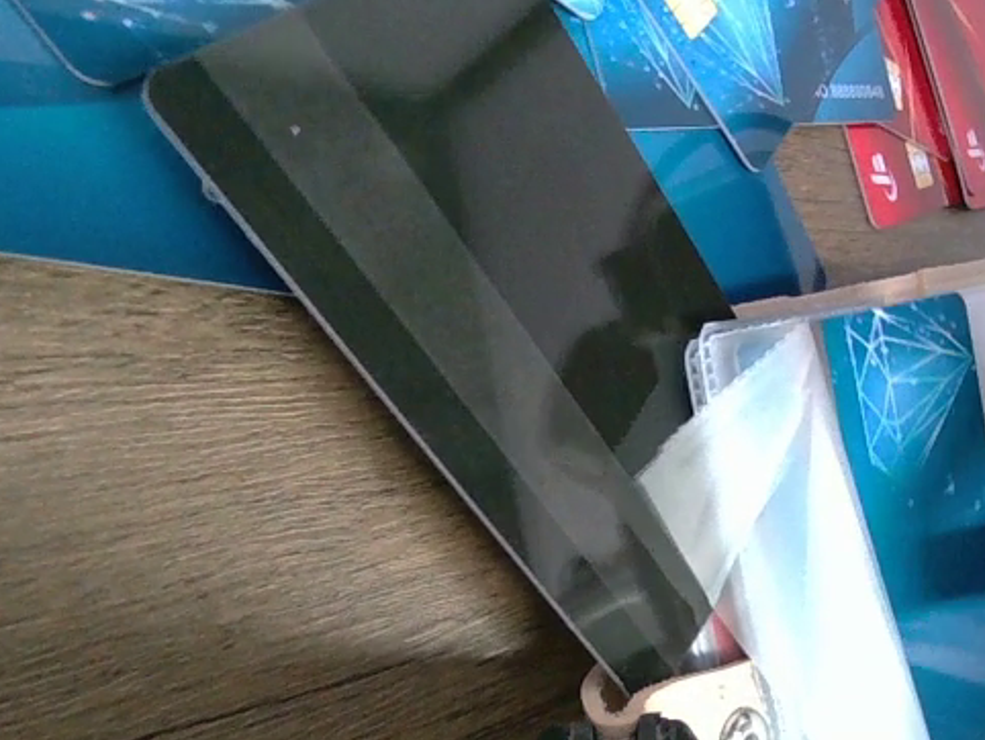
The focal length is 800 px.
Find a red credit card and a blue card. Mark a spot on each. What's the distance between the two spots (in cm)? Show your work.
Red credit card: at (904, 182), depth ≈ 17.6 cm
Blue card: at (918, 448), depth ≈ 13.0 cm
Gap in the image plane ≈ 6.2 cm
Depth gap = 17.6 - 13.0 = 4.6 cm
Total distance = √(gap in the image plane² + depth gap²) = √(6.2² + 4.6²) = 7.7 cm
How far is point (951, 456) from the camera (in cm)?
13.4
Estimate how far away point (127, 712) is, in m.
0.074
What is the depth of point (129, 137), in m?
0.077
